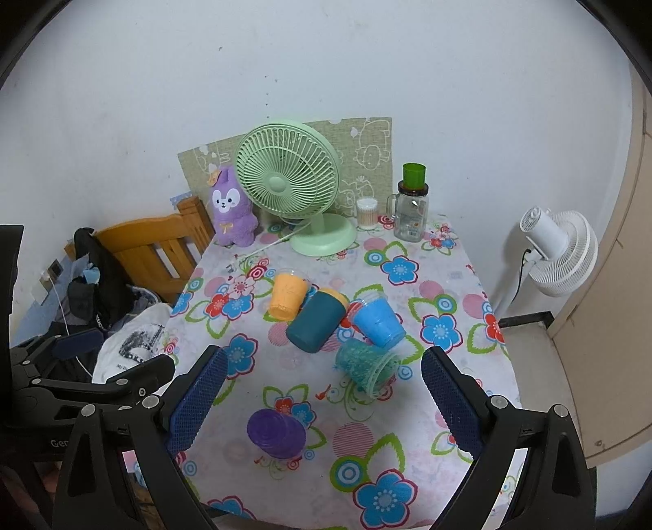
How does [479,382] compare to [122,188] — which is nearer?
[479,382]

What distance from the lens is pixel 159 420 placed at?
0.199 ft

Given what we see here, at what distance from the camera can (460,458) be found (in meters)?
0.250

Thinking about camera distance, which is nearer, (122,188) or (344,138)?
(344,138)

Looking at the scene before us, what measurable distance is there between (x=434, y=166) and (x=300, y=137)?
0.406 metres

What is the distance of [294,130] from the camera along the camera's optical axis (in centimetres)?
36.6

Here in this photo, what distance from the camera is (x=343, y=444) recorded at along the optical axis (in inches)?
11.91

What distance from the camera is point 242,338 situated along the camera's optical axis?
45.8cm

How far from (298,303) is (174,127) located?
60.3cm

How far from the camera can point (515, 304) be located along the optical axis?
100.5 cm

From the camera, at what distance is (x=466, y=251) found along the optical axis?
0.775 metres

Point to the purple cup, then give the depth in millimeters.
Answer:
[276,433], 257 millimeters

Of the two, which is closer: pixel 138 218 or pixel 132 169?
pixel 132 169

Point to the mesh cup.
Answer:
(368, 365)

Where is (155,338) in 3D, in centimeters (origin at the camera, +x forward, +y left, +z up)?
(62.3, 51.1, -17.9)

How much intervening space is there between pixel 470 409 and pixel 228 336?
0.472 metres

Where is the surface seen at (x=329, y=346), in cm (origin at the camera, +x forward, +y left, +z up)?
(42.6, -1.0, -11.7)

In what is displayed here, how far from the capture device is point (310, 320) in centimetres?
40.8

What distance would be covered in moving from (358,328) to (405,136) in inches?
19.05
